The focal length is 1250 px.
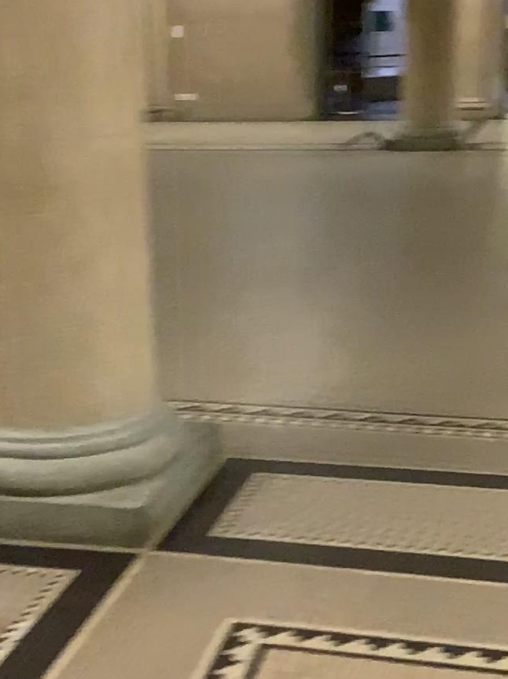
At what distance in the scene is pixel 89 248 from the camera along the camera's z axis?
3182mm

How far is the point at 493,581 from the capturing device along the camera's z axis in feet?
9.70

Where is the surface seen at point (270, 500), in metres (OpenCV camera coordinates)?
(0.05, 0.45, 3.49)

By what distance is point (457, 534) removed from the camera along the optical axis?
322cm

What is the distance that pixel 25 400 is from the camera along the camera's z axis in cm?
323

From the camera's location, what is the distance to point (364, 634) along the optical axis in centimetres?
273

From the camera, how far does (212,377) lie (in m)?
4.61

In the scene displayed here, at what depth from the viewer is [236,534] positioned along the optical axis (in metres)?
3.27

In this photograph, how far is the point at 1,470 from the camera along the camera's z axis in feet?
10.7

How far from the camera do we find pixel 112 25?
3.06 metres
